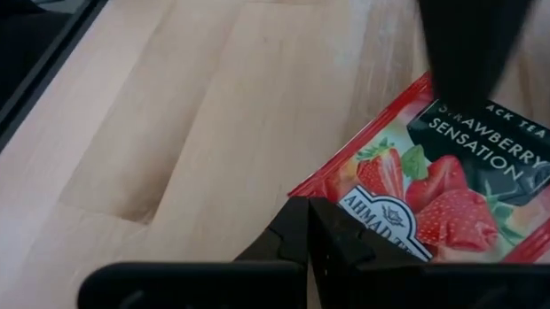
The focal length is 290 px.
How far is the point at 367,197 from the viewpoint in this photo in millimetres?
104

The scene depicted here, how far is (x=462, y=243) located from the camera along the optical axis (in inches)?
3.57

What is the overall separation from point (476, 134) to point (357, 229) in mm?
68

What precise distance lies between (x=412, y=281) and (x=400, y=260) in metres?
0.022

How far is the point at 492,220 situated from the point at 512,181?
0.016m

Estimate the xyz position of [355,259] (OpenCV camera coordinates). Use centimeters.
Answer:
(1.7, 2.2, 6.1)

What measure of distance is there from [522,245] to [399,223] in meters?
0.036

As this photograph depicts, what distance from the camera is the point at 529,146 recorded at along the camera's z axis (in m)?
0.100

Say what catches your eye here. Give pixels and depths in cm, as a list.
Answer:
- red tea packet (437, 192): 9.9 cm

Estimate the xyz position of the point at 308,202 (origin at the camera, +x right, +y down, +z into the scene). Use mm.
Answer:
(11, 16, 96)

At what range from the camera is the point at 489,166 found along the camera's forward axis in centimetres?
9.9

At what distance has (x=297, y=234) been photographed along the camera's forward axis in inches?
2.84

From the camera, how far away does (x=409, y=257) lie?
60 mm

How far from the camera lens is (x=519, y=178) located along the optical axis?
0.313ft

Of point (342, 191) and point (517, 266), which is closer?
point (517, 266)

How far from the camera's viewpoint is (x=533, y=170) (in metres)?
0.096

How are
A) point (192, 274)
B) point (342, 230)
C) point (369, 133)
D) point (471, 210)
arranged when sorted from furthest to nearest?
1. point (369, 133)
2. point (471, 210)
3. point (342, 230)
4. point (192, 274)

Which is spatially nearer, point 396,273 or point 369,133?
point 396,273
